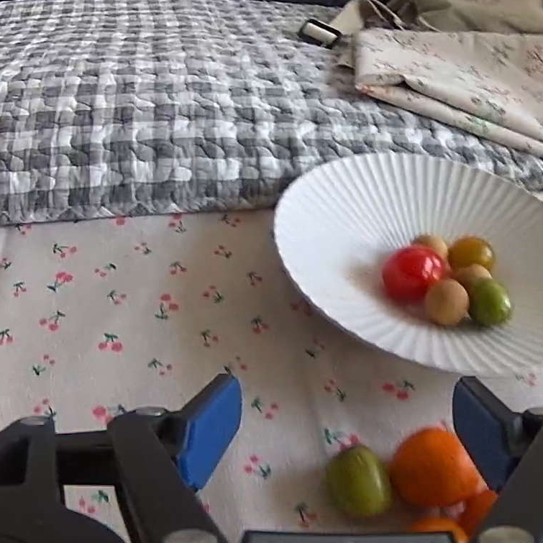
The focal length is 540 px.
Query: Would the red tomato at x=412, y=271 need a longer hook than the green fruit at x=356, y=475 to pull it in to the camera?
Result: yes
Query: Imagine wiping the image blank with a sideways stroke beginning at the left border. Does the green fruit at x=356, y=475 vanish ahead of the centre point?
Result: no
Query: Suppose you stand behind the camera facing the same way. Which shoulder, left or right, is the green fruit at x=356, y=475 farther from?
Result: left
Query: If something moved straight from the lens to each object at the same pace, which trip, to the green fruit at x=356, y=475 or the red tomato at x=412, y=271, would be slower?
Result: the red tomato
